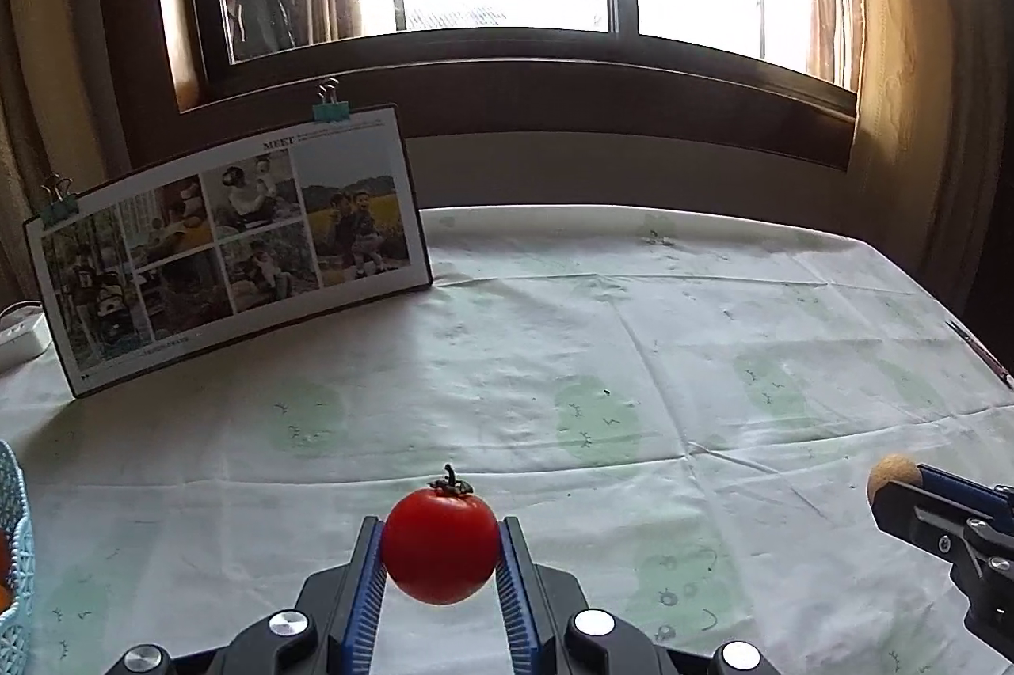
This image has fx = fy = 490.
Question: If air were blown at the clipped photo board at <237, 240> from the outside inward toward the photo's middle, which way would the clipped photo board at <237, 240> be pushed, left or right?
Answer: right

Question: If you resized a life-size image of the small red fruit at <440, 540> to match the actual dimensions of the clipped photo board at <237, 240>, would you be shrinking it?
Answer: no

